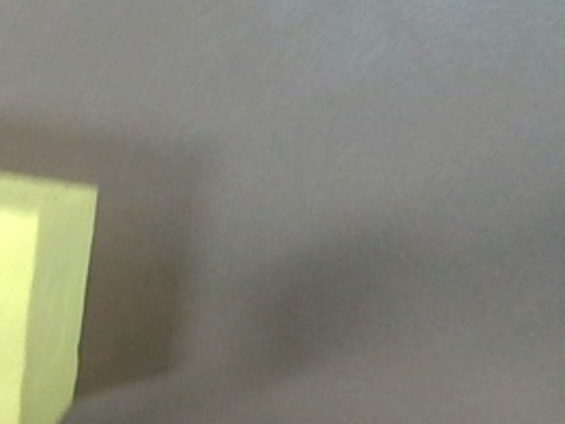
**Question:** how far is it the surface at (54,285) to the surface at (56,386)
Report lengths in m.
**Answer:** 0.032 m.

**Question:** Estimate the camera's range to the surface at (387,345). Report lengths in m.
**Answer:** 0.237 m.

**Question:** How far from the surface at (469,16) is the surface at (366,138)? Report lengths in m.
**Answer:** 0.042 m.

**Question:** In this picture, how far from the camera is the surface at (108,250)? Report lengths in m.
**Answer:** 0.233 m.

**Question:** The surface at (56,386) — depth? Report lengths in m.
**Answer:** 0.213 m.

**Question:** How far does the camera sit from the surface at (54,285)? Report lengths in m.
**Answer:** 0.197 m.

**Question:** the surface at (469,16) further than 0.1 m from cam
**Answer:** Yes.

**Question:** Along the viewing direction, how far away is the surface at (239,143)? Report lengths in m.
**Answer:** 0.230 m.

